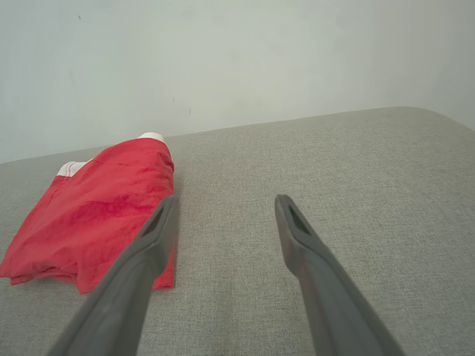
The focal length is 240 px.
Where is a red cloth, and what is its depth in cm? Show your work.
Position in the image: (88, 216)
Opposite edges: (37, 277), (153, 138)
Apparent size = sqrt((153 - 37)^2 + (277 - 138)^2) = 181 px
True size: about 16.8 cm
Distance = focal length * true size / apparent size = 240 * 16.8 / 181 = 22.3 cm
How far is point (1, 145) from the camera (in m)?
0.701
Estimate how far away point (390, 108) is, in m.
0.459
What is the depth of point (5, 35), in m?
0.531
